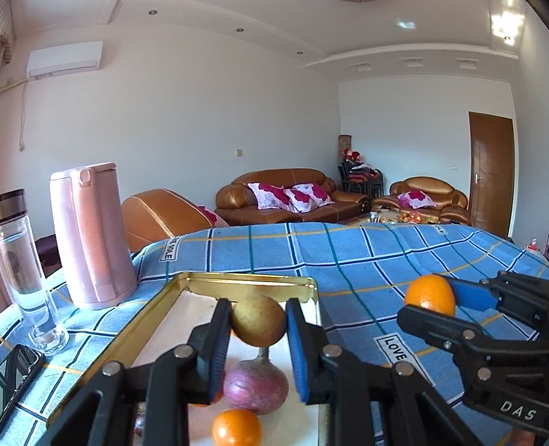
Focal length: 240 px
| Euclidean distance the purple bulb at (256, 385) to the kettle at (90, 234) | 0.262 metres |
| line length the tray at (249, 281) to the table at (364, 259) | 0.235 metres |
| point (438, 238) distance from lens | 0.475 metres |
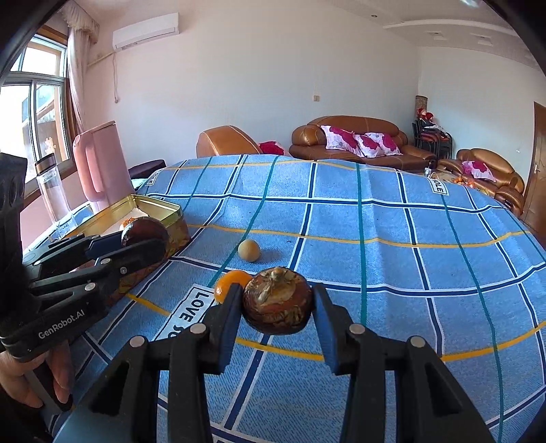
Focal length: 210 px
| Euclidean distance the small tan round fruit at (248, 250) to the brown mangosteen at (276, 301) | 0.139 metres |
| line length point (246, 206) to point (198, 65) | 2.471 metres |
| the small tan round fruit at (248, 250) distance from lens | 0.236 metres |
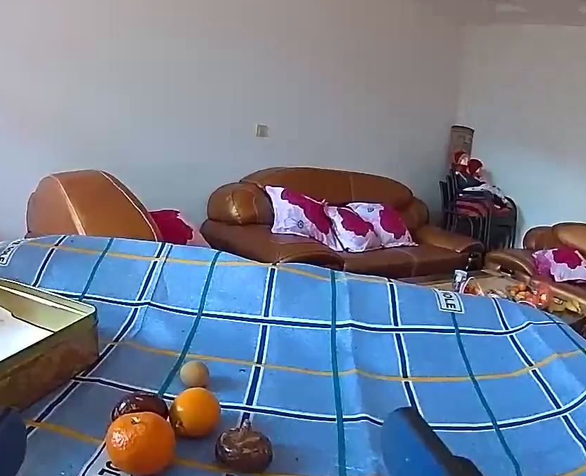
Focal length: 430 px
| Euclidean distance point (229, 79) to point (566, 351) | 2.854 metres |
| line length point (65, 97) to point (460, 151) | 3.759 metres |
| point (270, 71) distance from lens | 3.060 metres |
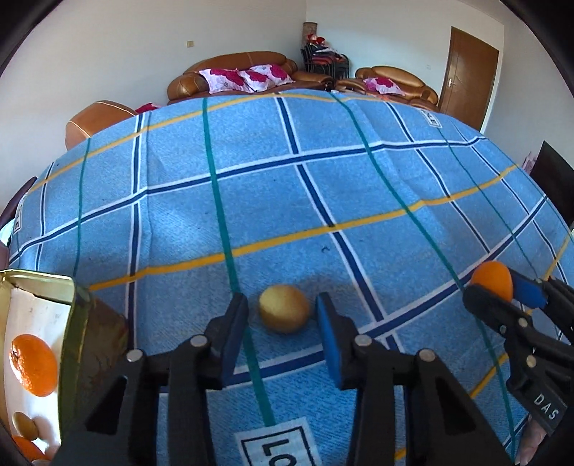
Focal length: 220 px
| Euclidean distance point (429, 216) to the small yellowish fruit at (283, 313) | 0.156 metres |
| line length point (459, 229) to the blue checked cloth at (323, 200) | 0.140 metres |
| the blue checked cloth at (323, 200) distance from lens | 0.175 metres |
